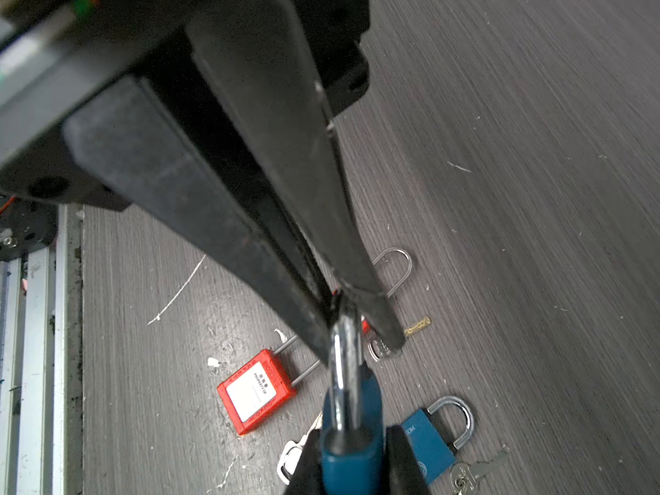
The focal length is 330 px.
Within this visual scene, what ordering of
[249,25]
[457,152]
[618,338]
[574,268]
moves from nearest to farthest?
[249,25]
[618,338]
[574,268]
[457,152]

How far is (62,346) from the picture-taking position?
1.021 ft

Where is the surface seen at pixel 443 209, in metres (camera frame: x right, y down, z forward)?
(0.102, -0.032, 0.285)

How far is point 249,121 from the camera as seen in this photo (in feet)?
0.23

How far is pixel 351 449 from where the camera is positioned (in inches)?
2.69

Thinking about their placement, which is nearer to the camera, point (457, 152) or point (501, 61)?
point (457, 152)

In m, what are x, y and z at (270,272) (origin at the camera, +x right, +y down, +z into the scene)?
(-0.013, 0.005, 0.075)

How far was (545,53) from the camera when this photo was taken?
32.3cm

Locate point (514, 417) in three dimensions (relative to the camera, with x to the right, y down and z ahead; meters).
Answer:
(0.132, 0.114, 0.219)

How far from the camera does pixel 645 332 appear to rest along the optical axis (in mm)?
220

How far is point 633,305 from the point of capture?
22.8 centimetres

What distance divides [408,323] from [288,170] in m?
0.21

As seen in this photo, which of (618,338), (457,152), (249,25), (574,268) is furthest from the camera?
(457,152)

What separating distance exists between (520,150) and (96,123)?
1.053 ft

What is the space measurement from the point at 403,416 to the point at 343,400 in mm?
191

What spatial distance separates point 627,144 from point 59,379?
53.7cm

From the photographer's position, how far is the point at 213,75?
0.220 ft

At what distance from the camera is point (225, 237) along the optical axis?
72 mm

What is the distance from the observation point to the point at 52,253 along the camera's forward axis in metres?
0.36

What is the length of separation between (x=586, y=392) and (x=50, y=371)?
0.44m

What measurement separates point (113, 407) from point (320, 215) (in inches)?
11.94

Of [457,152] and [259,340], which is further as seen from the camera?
[457,152]

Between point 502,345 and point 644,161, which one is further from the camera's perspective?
point 644,161
